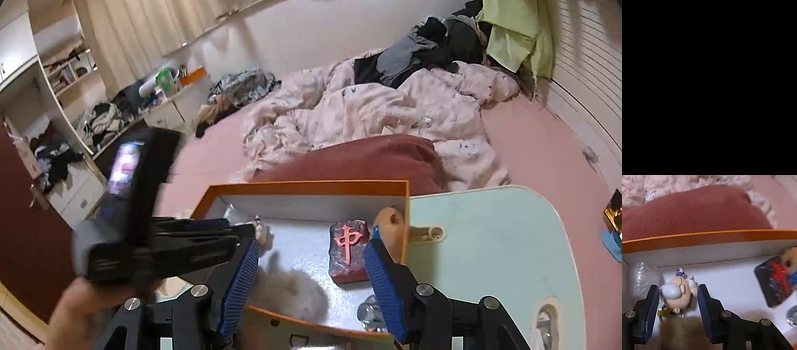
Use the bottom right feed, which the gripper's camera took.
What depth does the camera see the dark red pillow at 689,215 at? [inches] 7.6 in.
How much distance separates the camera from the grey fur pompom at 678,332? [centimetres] 12.9 cm.
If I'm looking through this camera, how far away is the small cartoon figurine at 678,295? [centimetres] 11.9 cm.
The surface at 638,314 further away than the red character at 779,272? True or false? False.
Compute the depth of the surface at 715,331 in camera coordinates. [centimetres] 6.8 cm.
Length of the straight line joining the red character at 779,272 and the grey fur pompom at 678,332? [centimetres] 13.7 cm.
